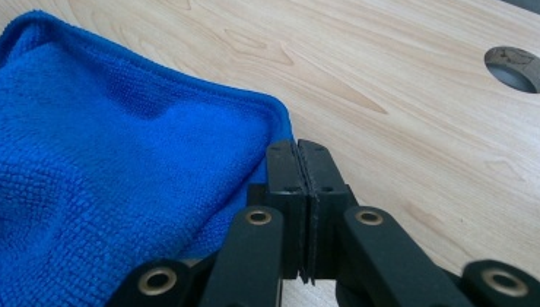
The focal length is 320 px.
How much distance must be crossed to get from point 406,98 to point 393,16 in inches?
3.57

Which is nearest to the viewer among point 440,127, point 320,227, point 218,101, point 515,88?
point 320,227

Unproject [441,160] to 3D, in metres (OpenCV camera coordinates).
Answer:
(0.101, 0.004, 0.188)

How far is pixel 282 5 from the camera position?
0.850 ft

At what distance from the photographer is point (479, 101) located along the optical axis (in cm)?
21.5

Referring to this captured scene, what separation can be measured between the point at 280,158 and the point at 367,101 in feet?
0.44

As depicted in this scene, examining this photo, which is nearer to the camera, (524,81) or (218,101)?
(218,101)

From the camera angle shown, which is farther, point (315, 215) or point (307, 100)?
point (307, 100)

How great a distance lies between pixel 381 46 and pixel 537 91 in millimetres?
114

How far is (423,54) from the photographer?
23.7 cm

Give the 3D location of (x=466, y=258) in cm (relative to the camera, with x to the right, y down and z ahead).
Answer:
(9.7, 5.2, 15.8)

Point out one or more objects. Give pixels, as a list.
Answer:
- cloth (105, 190)

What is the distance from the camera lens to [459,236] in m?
0.16

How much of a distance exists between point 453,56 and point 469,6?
2.96 inches

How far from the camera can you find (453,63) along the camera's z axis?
233 millimetres

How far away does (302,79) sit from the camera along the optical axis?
0.21 metres

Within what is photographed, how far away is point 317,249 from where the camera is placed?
0.08 meters

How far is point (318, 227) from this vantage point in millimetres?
78
